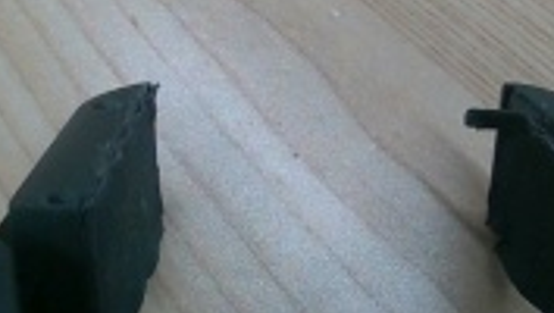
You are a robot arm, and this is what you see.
- Which one is deeper in the image, the spot at pixel <546, 145> or the spot at pixel <499, 51>?
[1] the spot at pixel <499, 51>
[2] the spot at pixel <546, 145>
- 1
- Kindly provide the distance between the spot at pixel <277, 136> and the spot at pixel <61, 270>.
[1] 11 cm
[2] 8 cm
[3] 6 cm
[4] 4 cm
- 3
- The spot at pixel <314, 89> vs the spot at pixel <61, 270>, which is nearer the lens?
[1] the spot at pixel <61, 270>
[2] the spot at pixel <314, 89>
- 1
